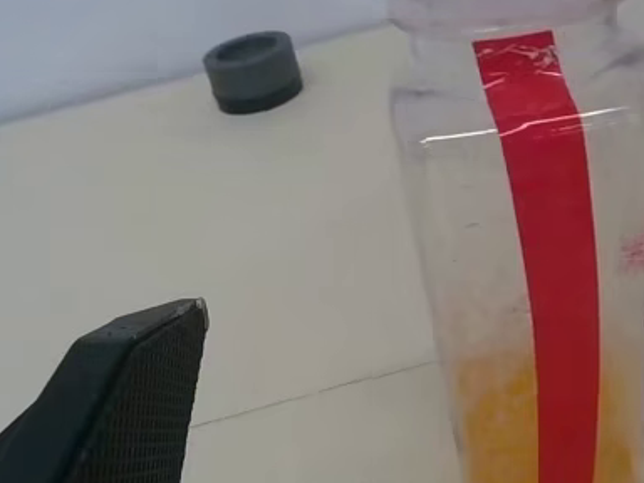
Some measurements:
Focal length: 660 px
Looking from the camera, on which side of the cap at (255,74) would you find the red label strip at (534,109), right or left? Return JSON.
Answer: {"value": "right"}
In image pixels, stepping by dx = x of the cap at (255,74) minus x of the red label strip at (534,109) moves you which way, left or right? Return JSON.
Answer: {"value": "left"}
